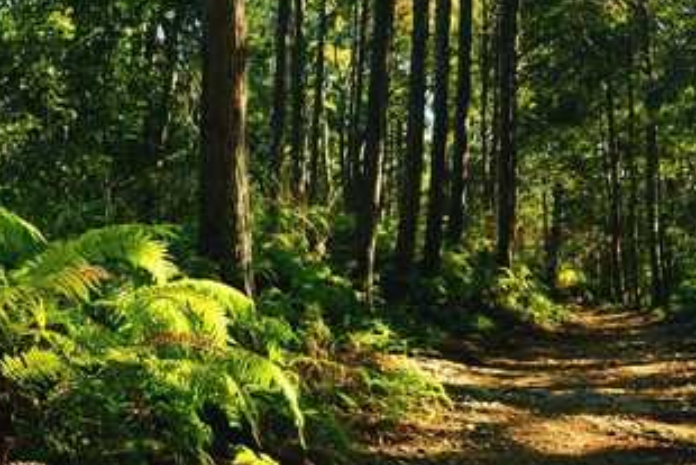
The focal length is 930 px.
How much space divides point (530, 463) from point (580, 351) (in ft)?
31.6

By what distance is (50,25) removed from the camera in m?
13.7

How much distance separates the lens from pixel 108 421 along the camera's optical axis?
433cm

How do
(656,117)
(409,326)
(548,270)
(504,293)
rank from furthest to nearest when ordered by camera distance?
(548,270)
(656,117)
(504,293)
(409,326)

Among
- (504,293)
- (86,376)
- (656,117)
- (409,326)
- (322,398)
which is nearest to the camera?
(86,376)

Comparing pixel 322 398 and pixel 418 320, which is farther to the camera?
pixel 418 320

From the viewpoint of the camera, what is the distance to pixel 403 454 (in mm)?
6759

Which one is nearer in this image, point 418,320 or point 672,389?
point 672,389

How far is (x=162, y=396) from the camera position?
15.3 ft

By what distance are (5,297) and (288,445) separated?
228 cm

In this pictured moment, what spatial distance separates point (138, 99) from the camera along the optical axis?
14549mm

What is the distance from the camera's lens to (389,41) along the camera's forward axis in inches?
561

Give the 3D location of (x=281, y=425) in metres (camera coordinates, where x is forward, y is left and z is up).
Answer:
(5.94, 0.43, -1.19)

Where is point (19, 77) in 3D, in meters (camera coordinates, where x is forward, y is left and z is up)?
(13.98, 5.16, 2.42)

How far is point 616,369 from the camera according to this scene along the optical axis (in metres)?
13.8

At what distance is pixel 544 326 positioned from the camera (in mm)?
20118

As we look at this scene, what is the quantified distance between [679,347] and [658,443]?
9.24m

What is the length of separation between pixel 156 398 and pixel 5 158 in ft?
32.3

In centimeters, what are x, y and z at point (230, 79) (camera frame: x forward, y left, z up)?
(706, 90, 117)

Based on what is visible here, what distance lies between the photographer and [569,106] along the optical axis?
93.0 ft

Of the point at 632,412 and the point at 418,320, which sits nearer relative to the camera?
the point at 632,412

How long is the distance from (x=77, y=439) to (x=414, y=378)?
178 inches

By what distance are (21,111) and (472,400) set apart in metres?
8.71
